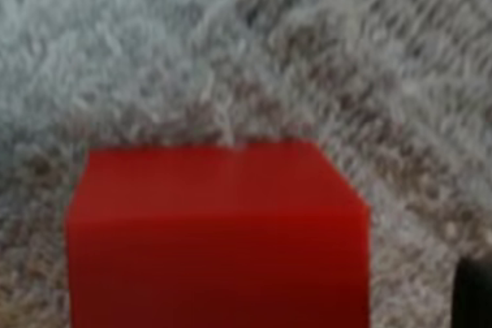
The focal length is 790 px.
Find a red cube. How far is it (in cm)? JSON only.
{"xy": [220, 260], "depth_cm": 10.2}
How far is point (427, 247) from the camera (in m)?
0.140
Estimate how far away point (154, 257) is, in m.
0.102
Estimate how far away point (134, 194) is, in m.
0.112
